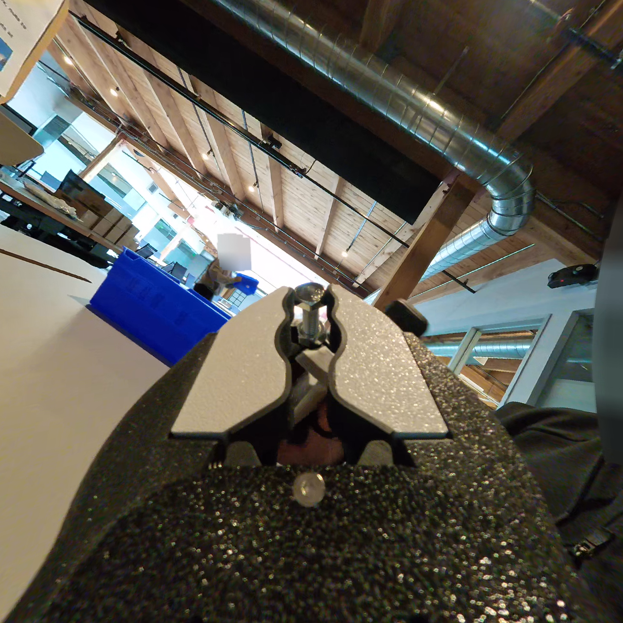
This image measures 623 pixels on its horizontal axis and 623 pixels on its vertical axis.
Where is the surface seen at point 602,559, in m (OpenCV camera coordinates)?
(0.228, 0.194, 0.205)

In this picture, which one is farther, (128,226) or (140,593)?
(128,226)

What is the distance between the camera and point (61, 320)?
0.296m

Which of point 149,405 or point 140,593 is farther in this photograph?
point 149,405

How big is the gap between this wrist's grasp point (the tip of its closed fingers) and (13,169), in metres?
4.429

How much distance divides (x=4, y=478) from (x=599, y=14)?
252.3 cm

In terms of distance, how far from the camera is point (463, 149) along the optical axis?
5.762ft

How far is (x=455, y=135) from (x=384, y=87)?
1.884ft

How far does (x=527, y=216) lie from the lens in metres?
1.908

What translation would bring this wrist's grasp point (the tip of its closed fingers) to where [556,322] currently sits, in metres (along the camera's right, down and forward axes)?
(2.013, 0.096, 2.005)

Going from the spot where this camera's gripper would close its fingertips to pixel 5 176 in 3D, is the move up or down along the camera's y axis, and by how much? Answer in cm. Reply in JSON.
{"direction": "up", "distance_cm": 82.8}

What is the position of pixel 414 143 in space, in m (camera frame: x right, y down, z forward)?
(0.886, -1.436, 2.240)

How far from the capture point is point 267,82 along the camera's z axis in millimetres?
2410

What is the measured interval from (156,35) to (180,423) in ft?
12.432

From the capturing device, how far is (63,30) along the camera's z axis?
4.443 m

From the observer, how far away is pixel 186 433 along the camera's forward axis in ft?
0.207

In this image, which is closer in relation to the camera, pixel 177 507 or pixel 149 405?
pixel 177 507

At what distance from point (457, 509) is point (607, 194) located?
3.220 metres

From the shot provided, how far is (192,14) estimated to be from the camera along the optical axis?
2417mm

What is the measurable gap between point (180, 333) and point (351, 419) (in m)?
0.401

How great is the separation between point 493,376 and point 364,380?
510.2 cm

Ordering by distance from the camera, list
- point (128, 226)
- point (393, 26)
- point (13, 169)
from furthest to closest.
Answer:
1. point (13, 169)
2. point (128, 226)
3. point (393, 26)

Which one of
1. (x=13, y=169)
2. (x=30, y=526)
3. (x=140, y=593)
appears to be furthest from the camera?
(x=13, y=169)

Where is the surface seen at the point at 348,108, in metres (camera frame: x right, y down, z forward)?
(0.332, -1.811, 2.336)

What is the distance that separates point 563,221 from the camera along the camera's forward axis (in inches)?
82.96

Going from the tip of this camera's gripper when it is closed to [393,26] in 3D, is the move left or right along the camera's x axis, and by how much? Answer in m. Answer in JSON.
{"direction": "right", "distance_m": 0.616}

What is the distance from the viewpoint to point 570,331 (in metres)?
2.052
